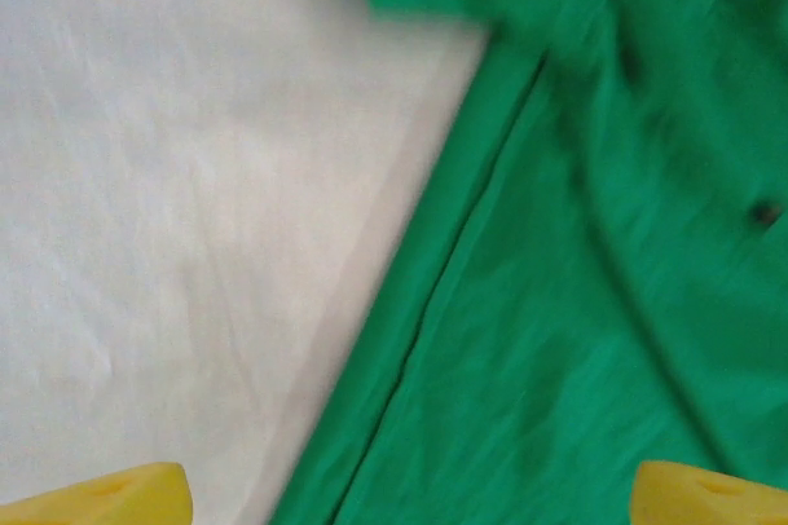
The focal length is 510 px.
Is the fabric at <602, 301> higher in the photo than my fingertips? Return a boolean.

True.

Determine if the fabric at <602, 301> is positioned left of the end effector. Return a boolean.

False

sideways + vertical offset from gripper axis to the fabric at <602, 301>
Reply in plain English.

The in-plane displacement from the gripper axis to the fabric at <602, 301> amounts to 8.6 cm to the right and 2.7 cm down.

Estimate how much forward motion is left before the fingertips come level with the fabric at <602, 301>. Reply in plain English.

The forward offset of the fabric at <602, 301> from the gripper's fingertips along the approach axis is 13.2 cm.

